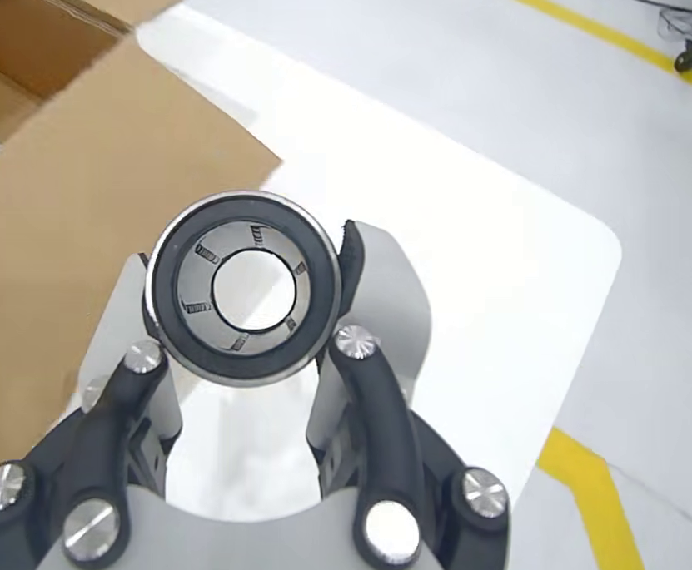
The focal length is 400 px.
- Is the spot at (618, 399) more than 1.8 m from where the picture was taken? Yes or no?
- No
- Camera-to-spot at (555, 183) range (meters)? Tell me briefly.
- The camera is 1.26 m from the spot at (555, 183).
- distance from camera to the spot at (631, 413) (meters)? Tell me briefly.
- Somewhere near 1.03 m.
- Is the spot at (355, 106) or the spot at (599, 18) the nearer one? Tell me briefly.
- The spot at (355, 106) is in front.
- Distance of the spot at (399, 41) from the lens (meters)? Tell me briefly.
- 1.39 m.
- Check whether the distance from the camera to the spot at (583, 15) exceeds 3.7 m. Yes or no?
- No
